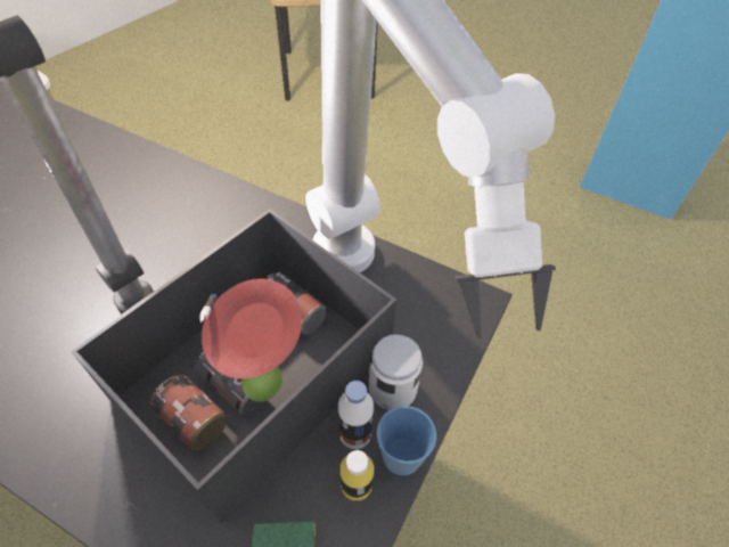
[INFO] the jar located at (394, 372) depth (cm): 87.5
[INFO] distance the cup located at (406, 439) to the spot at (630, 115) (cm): 151.5
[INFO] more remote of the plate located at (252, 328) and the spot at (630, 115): spot at (630, 115)
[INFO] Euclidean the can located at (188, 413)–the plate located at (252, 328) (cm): 16.2
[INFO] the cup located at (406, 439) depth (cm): 93.1
